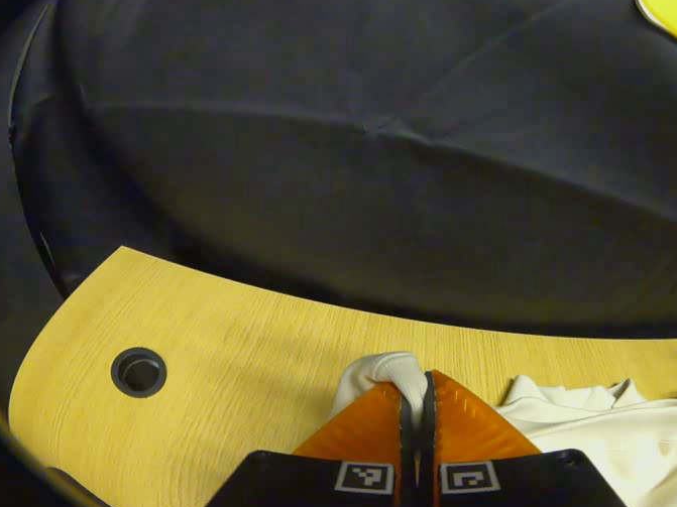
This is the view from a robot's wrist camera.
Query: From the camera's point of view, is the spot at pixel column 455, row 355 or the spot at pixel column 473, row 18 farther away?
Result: spot at pixel column 455, row 355
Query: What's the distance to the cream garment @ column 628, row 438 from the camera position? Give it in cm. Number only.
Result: 13.1
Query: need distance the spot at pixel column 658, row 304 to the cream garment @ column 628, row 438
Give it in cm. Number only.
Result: 18.9
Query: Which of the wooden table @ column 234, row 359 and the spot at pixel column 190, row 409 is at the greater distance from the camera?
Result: wooden table @ column 234, row 359
